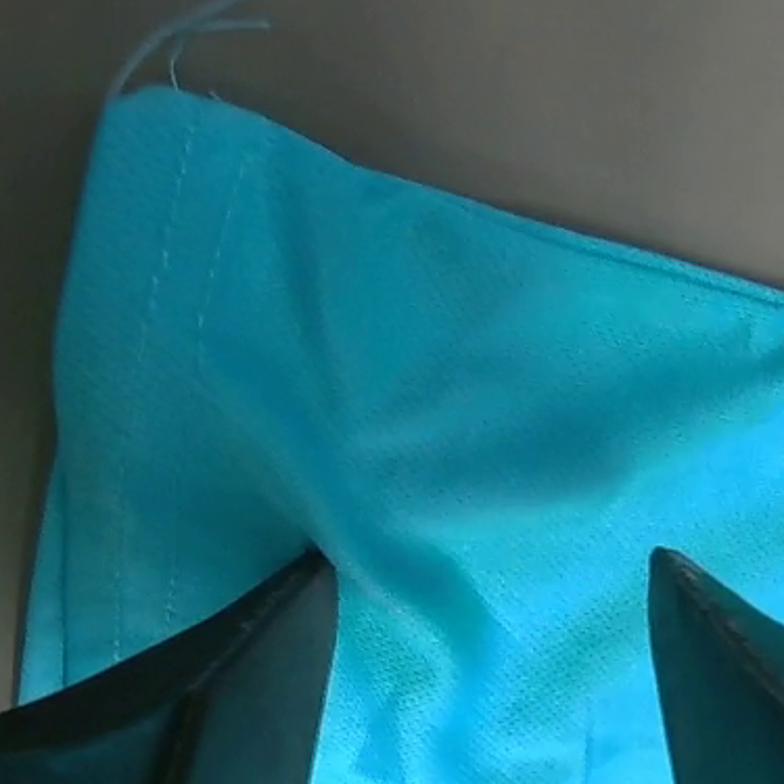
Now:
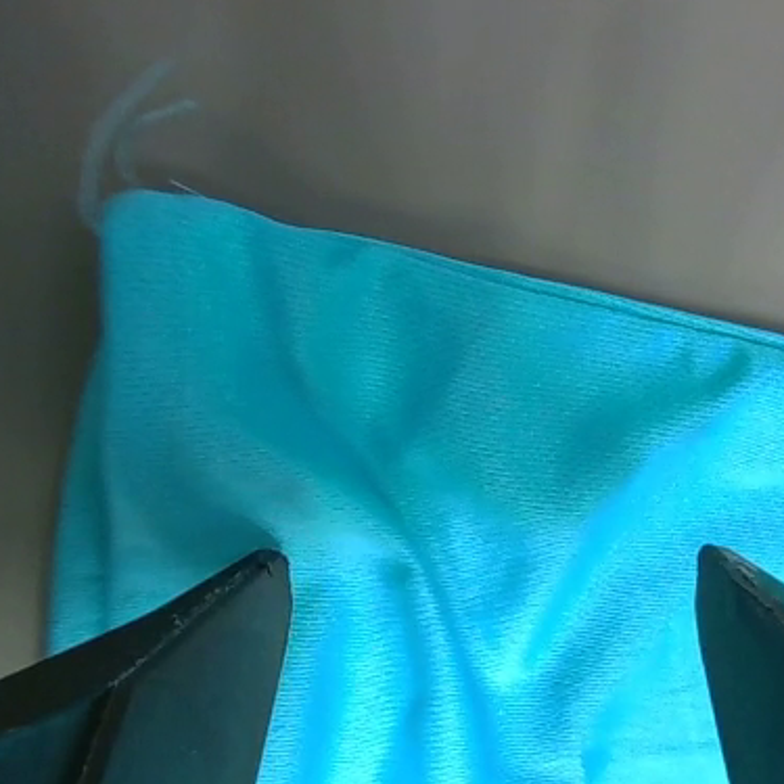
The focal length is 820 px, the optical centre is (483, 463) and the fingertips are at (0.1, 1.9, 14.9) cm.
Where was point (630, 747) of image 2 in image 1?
[637, 738]
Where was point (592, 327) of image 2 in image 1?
[645, 293]
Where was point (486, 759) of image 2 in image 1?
[476, 747]
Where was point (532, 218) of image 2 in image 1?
[586, 168]
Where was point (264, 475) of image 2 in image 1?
[283, 436]
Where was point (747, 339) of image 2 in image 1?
out of view
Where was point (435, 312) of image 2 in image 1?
[472, 268]
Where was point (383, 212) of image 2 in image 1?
[427, 149]
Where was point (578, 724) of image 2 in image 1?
[586, 714]
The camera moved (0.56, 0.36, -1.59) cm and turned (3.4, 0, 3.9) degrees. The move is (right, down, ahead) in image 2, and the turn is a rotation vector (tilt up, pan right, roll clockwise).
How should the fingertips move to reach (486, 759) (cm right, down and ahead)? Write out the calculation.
In image 1: (476, 747)
Lens distortion: small
Corrected for the turn = (476, 747) rotated by (-3.4, 0, -3.9) degrees = (497, 802)
Parallax in y = 802 - 759 = 43 px
Pixels from centre = 802 - 463 = 339 px
Depth = (focal length · move down - pixels from centre · move ahead) / parallax = (820 · 0.36 - 339 · (-1.59)) / 43 = (295.2 - (-539.01)) / 43 = 834.21 / 43 = 19.4 cm
Right of the camera = (x - centre x) · depth / focal length = (486 - 483) · 19.4 / 820 = 0.1 cm
Down from the camera = (y - centre y) · depth / focal length = (759 - 463) · 19.4 / 820 = 7.0 cm
From the fingertips = (right, down, depth) - fingertips = (0.1, 7.0, 19.4) - (0.1, 1.9, 14.9) = (0.0, 5.1, 4.5) cm
If I closed now, would that point be between the fingertips? no
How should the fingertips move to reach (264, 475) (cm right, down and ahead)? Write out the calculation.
In image 1: (283, 436)
Lens distortion: small
Corrected for the turn = (283, 436) rotated by (-3.4, 0, -3.9) degrees = (283, 498)
Parallax in y = 498 - 475 = 23 px
Pixels from centre = 498 - 463 = 35 px
Depth = (focal length · move down - pixels from centre · move ahead) / parallax = (820 · 0.36 - 35 · (-1.59)) / 23 = (295.2 - (-55.65)) / 23 = 350.85 / 23 = 15.3 cm
Right of the camera = (x - centre x) · depth / focal length = (264 - 483) · 15.3 / 820 = -4.1 cm
Down from the camera = (y - centre y) · depth / focal length = (475 - 463) · 15.3 / 820 = 0.2 cm
From the fingertips = (right, down, depth) - fingertips = (-4.1, 0.2, 15.3) - (0.1, 1.9, 14.9) = (-4.2, -1.7, 0.4) cm
If I closed now, would that point be between the fingertips? maybe
